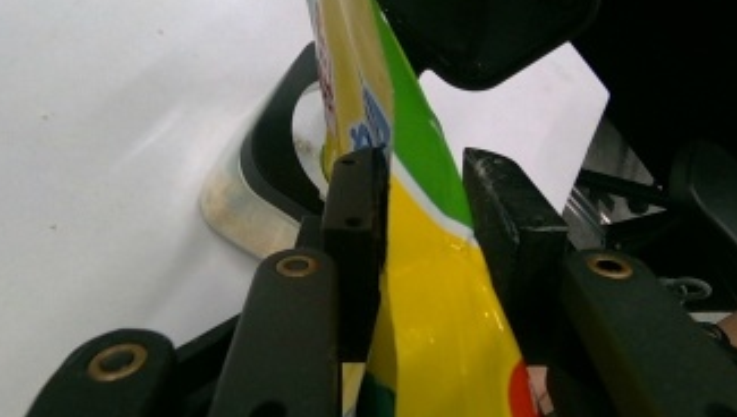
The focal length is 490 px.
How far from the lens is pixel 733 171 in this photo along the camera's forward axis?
0.377 m

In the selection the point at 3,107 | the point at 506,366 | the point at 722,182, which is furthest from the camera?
the point at 722,182

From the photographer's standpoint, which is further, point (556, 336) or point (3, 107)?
point (3, 107)

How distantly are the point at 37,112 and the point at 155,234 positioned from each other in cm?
7.2

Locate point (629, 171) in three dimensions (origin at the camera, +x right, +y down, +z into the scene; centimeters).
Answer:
(74.4, -10.7, 138.9)

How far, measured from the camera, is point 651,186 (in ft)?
4.192

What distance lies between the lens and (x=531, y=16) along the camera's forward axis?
0.173 meters

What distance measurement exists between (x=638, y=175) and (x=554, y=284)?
1.506 meters

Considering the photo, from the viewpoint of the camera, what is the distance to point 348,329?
8.5cm

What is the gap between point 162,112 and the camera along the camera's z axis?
9.32 inches

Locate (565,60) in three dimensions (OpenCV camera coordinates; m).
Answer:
(0.173, -0.130, 0.422)

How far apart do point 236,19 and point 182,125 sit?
7.3 cm

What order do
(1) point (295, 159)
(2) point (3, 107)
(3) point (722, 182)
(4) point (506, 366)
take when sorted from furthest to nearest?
(3) point (722, 182), (2) point (3, 107), (1) point (295, 159), (4) point (506, 366)

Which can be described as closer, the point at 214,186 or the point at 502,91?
the point at 214,186

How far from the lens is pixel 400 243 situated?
0.257 feet

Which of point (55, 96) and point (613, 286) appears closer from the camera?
point (613, 286)

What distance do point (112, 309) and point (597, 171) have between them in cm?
143.1

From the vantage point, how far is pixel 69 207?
8.16 inches

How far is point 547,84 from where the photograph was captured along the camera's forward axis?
0.399 m

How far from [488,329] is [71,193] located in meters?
0.200

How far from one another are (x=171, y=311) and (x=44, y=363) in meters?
0.049

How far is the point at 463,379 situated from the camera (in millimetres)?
68

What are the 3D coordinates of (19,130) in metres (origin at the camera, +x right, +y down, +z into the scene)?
(-0.146, -0.033, 0.204)
